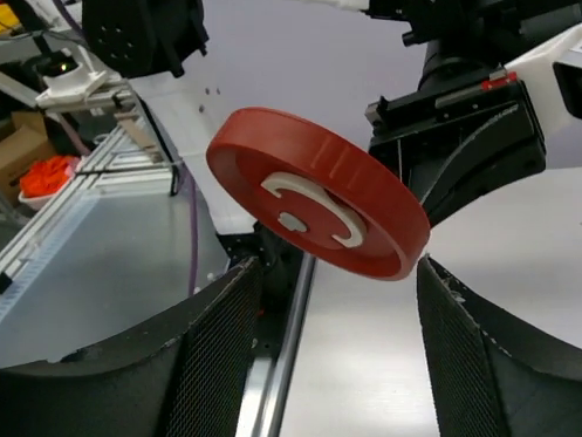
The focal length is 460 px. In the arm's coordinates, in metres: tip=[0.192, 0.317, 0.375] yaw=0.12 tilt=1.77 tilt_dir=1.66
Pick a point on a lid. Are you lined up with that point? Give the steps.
Lid: at (372, 214)
Where the gripper would land if it went straight down: below the image
Gap right in the image ≈ 0.013 m
Gap up in the image ≈ 0.035 m
Image right, in the arm's axes = (cos(yaw), sin(yaw)) = (cos(0.12), sin(0.12)) = (0.993, 0.120)
Image up, in the arm's axes = (-sin(yaw), cos(yaw)) = (-0.120, 0.993)
Move = gap right × image right + gap up × image up = 0.013 × (0.993, 0.120) + 0.035 × (-0.120, 0.993) = (0.009, 0.036) m
New position = tip + move = (0.192, 0.317) + (0.009, 0.036) = (0.201, 0.353) m
Distance to move = √(0.009² + 0.036²) = 0.037 m
Lined up (within 0.02 m)? 0.037 ≥ 0.02, so no
